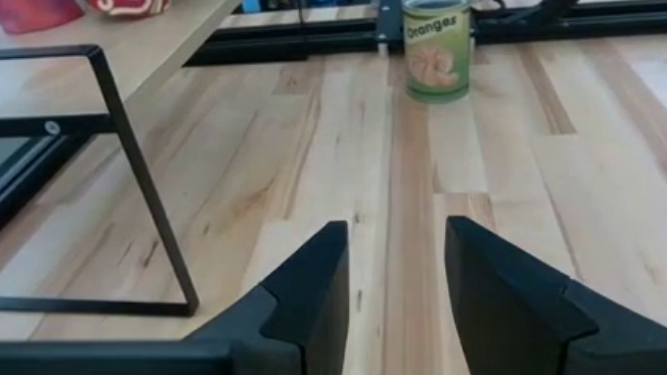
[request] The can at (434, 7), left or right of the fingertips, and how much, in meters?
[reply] 0.071 meters to the right
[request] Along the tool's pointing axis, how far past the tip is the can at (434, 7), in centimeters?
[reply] 40.8 centimeters
